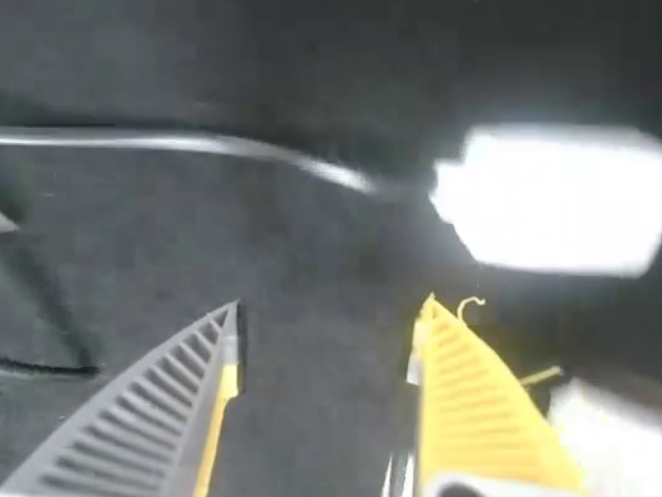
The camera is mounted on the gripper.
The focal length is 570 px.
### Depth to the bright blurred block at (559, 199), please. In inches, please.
6.5

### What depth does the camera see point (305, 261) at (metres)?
0.165

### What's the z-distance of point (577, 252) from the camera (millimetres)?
175

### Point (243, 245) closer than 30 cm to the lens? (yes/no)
yes

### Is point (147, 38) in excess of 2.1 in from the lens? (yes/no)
yes

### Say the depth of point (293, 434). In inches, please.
7.8

